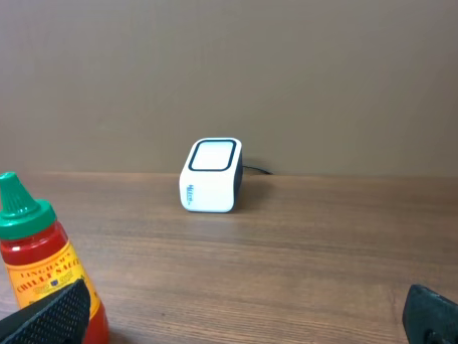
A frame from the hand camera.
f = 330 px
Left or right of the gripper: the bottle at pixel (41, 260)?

left

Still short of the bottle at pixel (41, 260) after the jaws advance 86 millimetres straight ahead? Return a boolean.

true

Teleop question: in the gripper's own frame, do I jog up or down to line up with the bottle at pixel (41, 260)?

down

